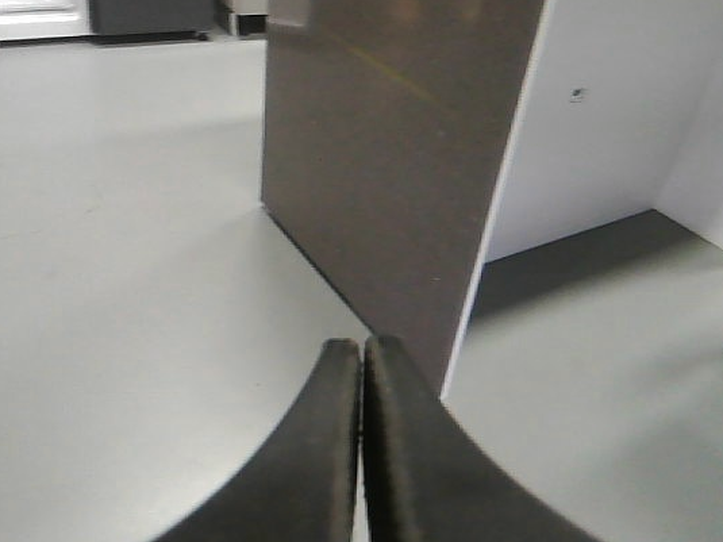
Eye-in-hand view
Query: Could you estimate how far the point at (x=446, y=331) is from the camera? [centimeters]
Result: roughly 126 cm
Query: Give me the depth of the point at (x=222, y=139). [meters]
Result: roughly 2.11 m
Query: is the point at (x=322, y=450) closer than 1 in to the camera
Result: nope
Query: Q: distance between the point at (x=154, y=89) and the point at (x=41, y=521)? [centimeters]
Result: roughly 166 cm
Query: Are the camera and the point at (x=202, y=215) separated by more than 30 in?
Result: yep
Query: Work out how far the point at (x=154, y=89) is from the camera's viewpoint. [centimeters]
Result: roughly 235 cm
